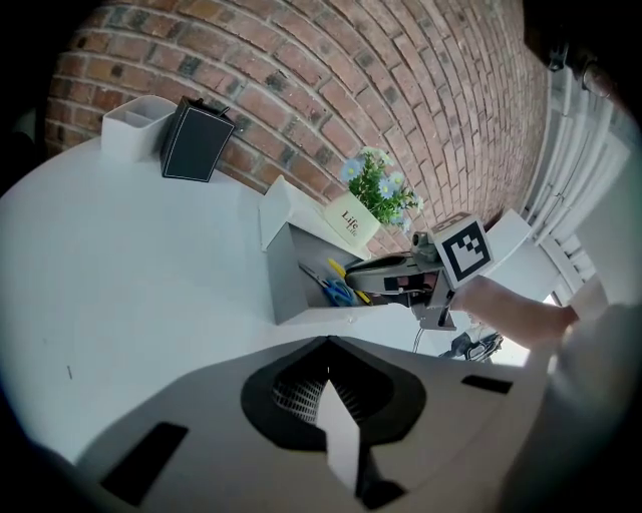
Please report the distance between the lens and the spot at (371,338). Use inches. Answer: approx. 11.2 in
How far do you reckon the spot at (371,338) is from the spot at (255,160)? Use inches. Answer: approx. 18.5 in
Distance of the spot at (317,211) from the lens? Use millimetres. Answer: approx. 308 mm
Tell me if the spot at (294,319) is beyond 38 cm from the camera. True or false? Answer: false
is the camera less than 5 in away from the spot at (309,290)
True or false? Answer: false
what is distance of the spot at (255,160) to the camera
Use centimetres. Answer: approx. 29.5 cm
